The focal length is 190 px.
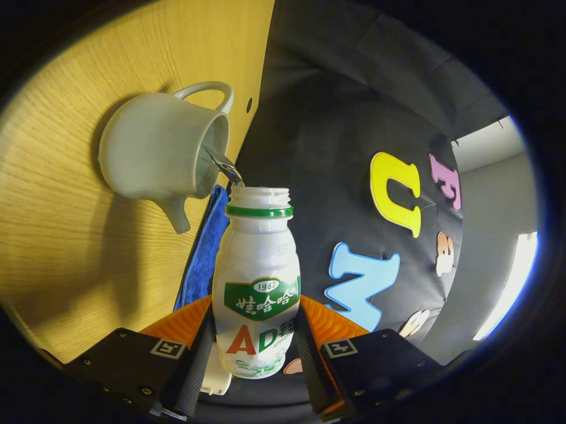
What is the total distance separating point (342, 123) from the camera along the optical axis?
61.6cm

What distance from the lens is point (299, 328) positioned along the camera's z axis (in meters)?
0.098

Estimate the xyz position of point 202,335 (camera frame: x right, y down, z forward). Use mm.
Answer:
(-40, 76, 73)

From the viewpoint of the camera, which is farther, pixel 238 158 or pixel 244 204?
pixel 238 158

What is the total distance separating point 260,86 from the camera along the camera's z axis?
0.573 metres

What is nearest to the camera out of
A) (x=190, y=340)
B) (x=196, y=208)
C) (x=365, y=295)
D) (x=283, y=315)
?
(x=190, y=340)

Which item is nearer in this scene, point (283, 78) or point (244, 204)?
point (244, 204)

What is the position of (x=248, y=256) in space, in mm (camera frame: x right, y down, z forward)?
(-17, 25, 90)

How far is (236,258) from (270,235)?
0.022 metres

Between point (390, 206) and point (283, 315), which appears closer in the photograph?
point (283, 315)

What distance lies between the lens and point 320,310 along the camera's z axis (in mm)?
110

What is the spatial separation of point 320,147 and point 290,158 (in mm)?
116

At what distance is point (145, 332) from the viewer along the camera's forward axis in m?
0.060

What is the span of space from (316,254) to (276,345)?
42.1 cm

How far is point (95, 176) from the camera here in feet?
0.189

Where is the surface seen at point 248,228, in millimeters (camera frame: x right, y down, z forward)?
(-17, 9, 93)

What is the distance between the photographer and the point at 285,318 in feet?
0.316

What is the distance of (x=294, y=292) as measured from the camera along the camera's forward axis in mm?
100

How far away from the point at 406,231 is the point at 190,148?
2.396 ft

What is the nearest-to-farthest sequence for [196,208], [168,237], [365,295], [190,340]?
[190,340], [168,237], [196,208], [365,295]

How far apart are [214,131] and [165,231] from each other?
4.98 inches

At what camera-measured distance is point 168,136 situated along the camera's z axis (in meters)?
0.056
